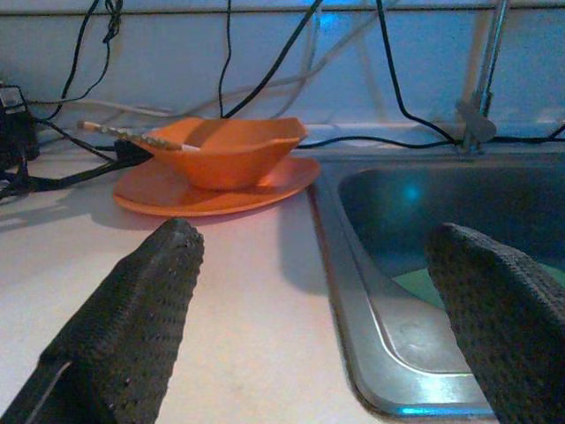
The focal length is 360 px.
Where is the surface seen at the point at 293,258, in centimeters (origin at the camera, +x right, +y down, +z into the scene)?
(0.7, 3.5, 27.4)

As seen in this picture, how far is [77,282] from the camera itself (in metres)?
0.250

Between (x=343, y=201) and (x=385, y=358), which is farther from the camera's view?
(x=343, y=201)

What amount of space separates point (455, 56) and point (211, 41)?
358mm

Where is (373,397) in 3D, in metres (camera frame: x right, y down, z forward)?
(0.040, 0.082, 0.157)

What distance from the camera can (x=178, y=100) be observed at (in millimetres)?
544

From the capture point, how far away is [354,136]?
56.9 cm

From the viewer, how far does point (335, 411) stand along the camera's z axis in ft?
0.508

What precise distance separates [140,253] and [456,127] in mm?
584

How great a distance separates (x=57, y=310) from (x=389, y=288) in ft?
0.692

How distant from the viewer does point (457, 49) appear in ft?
1.705

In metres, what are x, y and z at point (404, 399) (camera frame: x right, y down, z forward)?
(0.053, 0.081, 0.155)

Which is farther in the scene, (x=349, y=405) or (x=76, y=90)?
(x=76, y=90)

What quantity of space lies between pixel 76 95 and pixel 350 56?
42.0 cm

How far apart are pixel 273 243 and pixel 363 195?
0.224 meters

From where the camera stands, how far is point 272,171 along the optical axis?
435 millimetres

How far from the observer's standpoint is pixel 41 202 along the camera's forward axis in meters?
0.386

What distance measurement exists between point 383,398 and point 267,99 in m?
0.473

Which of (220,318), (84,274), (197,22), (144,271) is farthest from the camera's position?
(197,22)

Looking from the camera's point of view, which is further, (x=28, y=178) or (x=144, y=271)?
(x=28, y=178)

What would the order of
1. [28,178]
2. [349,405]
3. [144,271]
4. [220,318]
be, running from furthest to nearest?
[28,178] → [220,318] → [349,405] → [144,271]

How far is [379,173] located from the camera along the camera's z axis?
492 mm

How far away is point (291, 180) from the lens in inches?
16.22
